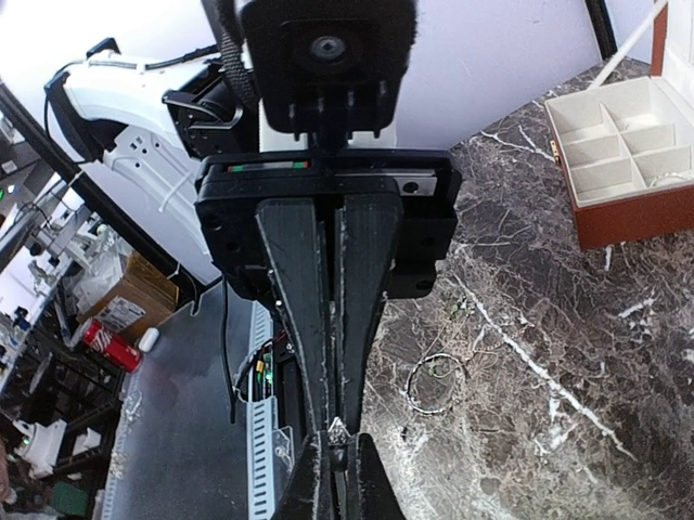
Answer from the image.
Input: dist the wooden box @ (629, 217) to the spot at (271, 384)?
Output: 45.9 cm
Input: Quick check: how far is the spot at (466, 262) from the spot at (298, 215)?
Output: 34.5 cm
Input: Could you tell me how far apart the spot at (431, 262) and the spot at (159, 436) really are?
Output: 56.7 cm
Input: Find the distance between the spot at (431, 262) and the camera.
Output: 15.5 cm
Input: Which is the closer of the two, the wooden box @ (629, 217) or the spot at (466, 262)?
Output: the wooden box @ (629, 217)
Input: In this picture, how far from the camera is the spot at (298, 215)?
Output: 11.7 cm
